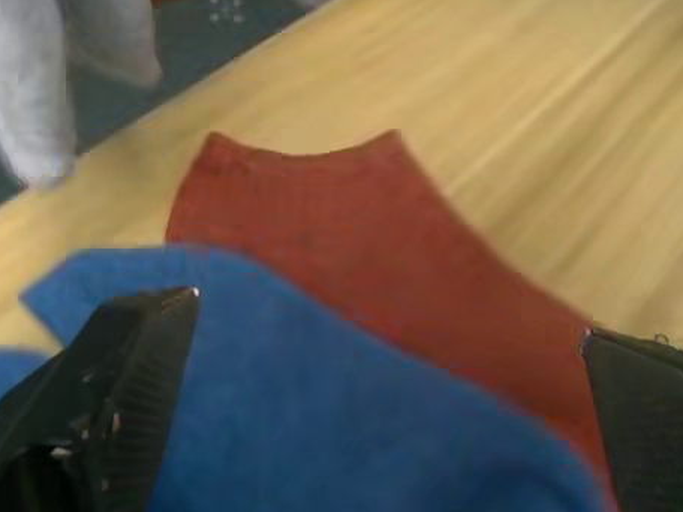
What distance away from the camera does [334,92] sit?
0.266 meters

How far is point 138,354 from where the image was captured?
0.075m

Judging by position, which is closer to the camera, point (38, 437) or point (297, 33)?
point (38, 437)

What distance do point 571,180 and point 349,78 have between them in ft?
0.349

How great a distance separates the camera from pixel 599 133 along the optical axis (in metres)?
0.255

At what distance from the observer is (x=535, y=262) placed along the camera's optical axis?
21.9cm

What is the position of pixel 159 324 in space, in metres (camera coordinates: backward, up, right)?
(-0.083, -0.010, -0.026)

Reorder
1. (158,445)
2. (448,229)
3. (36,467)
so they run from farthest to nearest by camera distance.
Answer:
(448,229), (158,445), (36,467)

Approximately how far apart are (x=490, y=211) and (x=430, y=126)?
0.049 metres

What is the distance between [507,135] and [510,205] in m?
0.037

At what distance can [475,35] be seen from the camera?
0.291m

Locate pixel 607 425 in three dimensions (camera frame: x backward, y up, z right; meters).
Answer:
(-0.095, -0.028, 0.044)

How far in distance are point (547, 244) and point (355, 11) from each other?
15.7 centimetres

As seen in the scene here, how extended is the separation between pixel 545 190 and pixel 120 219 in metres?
0.164

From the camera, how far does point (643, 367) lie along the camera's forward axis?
8.6 cm

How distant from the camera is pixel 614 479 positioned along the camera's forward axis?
0.091 m

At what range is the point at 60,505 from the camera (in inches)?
2.46

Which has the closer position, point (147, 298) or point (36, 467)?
point (36, 467)

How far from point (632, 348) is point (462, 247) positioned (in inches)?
5.19

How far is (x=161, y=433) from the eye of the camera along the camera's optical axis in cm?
8.4

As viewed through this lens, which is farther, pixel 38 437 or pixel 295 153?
pixel 295 153

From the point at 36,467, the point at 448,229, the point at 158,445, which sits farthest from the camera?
the point at 448,229

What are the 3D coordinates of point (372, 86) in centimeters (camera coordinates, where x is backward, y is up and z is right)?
(-26.9, 7.5, 1.4)
